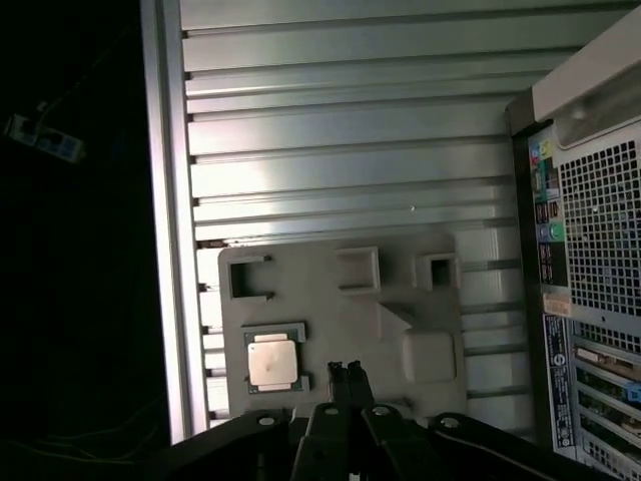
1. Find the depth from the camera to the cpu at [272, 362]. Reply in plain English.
The cpu at [272, 362] sits 34.7 cm from the camera.
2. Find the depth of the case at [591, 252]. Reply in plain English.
The case at [591, 252] sits 28.7 cm from the camera.
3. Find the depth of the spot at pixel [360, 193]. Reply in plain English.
The spot at pixel [360, 193] sits 37.2 cm from the camera.
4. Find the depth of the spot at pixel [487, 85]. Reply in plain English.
The spot at pixel [487, 85] sits 37.1 cm from the camera.
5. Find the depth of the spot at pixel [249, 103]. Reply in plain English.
The spot at pixel [249, 103] sits 37.2 cm from the camera.
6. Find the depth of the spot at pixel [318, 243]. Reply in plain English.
The spot at pixel [318, 243] sits 36.4 cm from the camera.
